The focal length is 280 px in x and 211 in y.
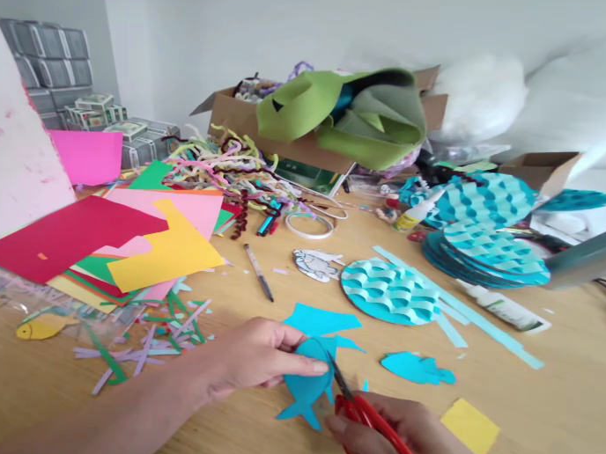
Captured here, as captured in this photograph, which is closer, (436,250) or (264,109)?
(264,109)

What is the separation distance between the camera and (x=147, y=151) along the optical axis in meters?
0.538

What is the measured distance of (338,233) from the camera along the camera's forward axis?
54.6 centimetres

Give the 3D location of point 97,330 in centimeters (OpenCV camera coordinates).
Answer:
(-21.8, 14.8, 23.7)

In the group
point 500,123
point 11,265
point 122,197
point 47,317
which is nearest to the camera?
point 47,317

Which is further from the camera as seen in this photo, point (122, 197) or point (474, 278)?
point (474, 278)

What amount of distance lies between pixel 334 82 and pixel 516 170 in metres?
0.650

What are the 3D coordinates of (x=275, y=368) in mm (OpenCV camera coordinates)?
(-18, 136, 189)

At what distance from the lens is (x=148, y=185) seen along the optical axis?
0.467m

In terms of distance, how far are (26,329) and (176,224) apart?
26.6cm

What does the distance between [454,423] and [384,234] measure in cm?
37.5

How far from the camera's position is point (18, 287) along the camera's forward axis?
239mm

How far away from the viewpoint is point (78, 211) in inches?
14.60

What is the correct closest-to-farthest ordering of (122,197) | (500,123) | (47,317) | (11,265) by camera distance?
(47,317)
(11,265)
(122,197)
(500,123)

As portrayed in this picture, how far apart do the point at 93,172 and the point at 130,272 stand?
402 mm

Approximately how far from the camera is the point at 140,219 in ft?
1.301

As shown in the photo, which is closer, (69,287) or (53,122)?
(69,287)

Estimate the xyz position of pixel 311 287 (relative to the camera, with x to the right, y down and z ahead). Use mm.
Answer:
(10, 115, 405)

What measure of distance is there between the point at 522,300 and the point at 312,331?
0.395 meters

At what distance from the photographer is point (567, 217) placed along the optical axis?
2.649 feet

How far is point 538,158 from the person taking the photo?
34.55 inches

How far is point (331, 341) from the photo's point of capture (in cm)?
24.5

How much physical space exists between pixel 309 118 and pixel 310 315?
341mm
